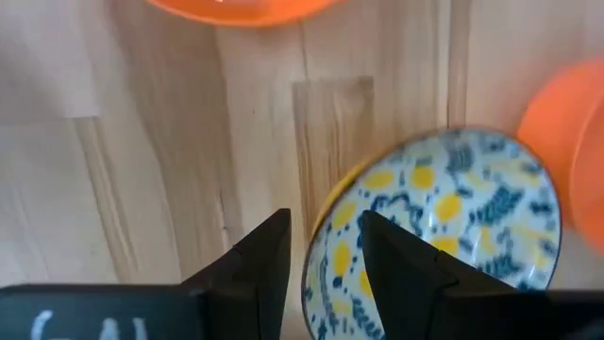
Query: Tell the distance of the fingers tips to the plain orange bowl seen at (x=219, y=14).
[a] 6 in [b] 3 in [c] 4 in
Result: c
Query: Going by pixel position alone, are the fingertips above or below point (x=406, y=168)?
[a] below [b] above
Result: a
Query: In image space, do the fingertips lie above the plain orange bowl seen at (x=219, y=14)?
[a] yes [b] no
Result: b
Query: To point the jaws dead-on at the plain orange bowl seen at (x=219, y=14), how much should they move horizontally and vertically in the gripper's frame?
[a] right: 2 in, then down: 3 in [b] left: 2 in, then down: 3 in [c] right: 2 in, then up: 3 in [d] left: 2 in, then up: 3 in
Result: d
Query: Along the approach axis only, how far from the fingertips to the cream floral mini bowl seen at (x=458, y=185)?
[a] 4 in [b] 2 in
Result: b
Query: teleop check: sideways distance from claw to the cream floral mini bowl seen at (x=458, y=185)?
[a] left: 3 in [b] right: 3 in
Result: b
